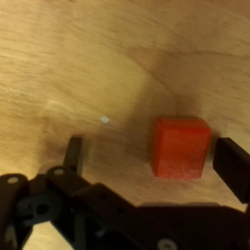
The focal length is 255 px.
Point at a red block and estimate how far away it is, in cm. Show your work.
Pixel: (181, 150)
Edge pixels: (180, 178), (181, 118)
Size in the image = √((181 − 180)² + (178 − 118)²) = 60 px
True size ≈ 3.5 cm
Distance from the camera = focal length × true size ÷ size in the image = 255 × 3.5 ÷ 60 = 14.9 cm
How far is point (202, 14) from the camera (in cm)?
13.1
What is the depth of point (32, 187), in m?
0.111
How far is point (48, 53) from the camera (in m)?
0.139
